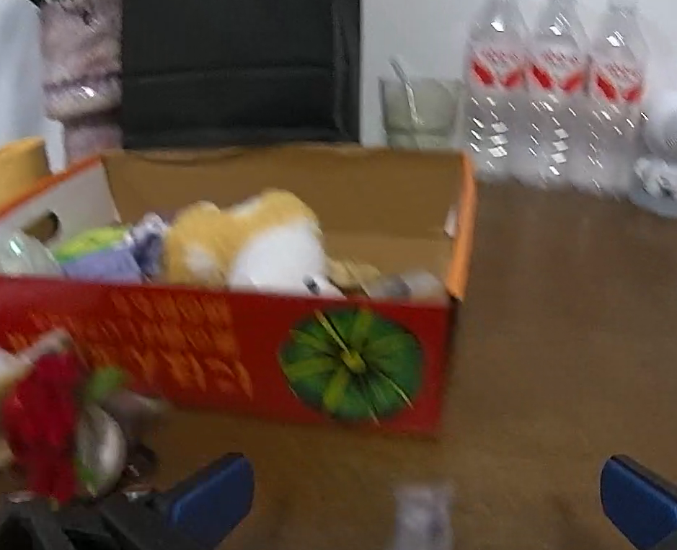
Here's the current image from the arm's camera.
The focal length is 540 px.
range to the white figurine at [673, 151] (millimetres) = 475
the flower at [49, 424] depth (millimetres) = 179
nearer of the point at [138, 22] and the box at [197, 345] = box at [197, 345]
farther item, the point at [266, 440] vs the point at [417, 79] = point at [417, 79]
